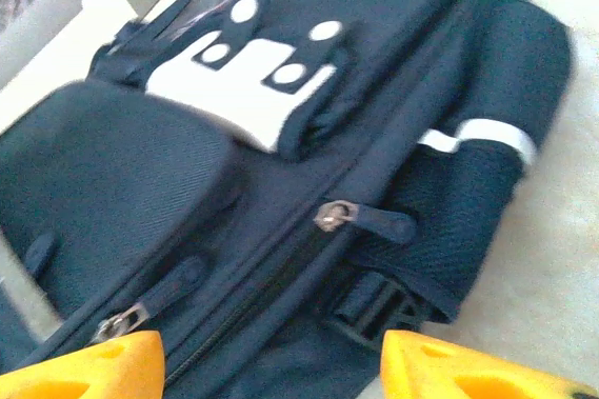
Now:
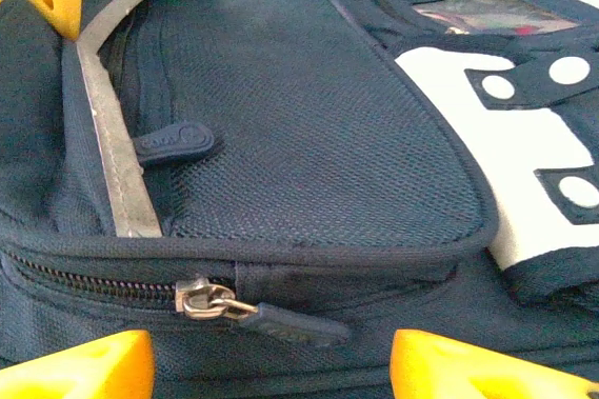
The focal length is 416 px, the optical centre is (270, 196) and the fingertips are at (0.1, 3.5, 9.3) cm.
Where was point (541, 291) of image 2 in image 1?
[293, 145]
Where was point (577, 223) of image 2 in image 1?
[295, 91]
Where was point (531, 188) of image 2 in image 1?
[262, 94]
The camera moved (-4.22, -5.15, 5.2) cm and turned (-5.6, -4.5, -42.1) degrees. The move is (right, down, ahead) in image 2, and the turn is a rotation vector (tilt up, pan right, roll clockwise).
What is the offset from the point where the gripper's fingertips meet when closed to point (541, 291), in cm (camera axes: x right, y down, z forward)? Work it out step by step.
Match in image 1: (293, 145)
Lens distortion: small
Without the rotation = (293, 145) rotated by (5.6, 4.5, 42.1) degrees = (367, 147)
Parallax in x = 367 − 541 = -174 px
Pixels from centre = 367 − 270 = 97 px
Depth = (focal length × move right − pixels from centre × move ahead) ÷ parallax = (416 × (-4.22) − 97 × 5.2) ÷ (-174) = (-1755.52 − 504.4) ÷ (-174) = -2259.92 ÷ (-174) = 13.0 cm
Right of the camera = (x − centre x) × depth ÷ focal length = (541 − 270) × 13.0 ÷ 416 = 8.5 cm
Down from the camera = (y − centre y) × depth ÷ focal length = (291 − 196) × 13.0 ÷ 416 = 3.0 cm
Offset = (right, down, depth) − fingertips = (8.5, 3.0, 13.0) − (0.1, 3.5, 9.3) = (8.4, -0.5, 3.7) cm
Between the fingers? no
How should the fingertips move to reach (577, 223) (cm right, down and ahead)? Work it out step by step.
Match in image 1: (295, 91)
Lens distortion: small
Without the rotation = (295, 91) rotated by (5.6, 4.5, 42.1) degrees = (408, 106)
Parallax in x = 408 − 577 = -169 px
Pixels from centre = 408 − 270 = 138 px
Depth = (focal length × move right − pixels from centre × move ahead) ÷ parallax = (416 × (-4.22) − 138 × 5.2) ÷ (-169) = (-1755.52 − 717.6) ÷ (-169) = -2473.12 ÷ (-169) = 14.6 cm
Right of the camera ≈ 10.9 cm
Down from the camera ≈ 1.0 cm
Offset = (right, down, depth) − fingertips = (10.9, 1.0, 14.6) − (0.1, 3.5, 9.3) = (10.8, -2.5, 5.3) cm
Between the fingers? no
